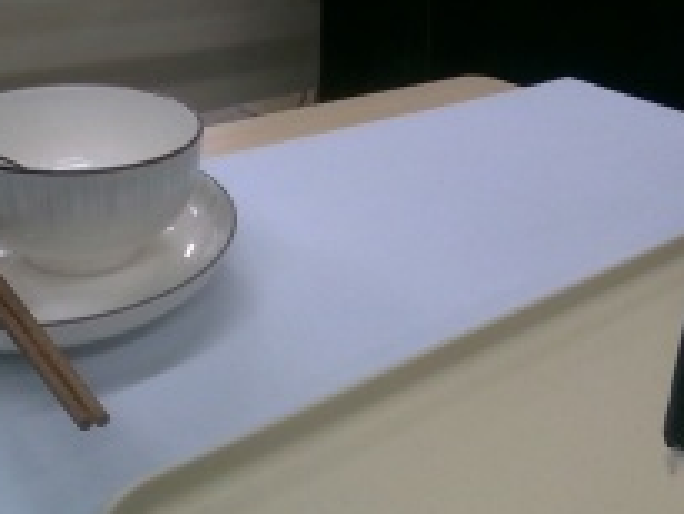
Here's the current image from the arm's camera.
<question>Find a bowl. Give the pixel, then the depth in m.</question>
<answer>x=68, y=175, 0.264 metres</answer>
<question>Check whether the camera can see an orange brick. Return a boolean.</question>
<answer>false</answer>
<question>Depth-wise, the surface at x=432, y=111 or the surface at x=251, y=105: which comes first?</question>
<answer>the surface at x=432, y=111</answer>
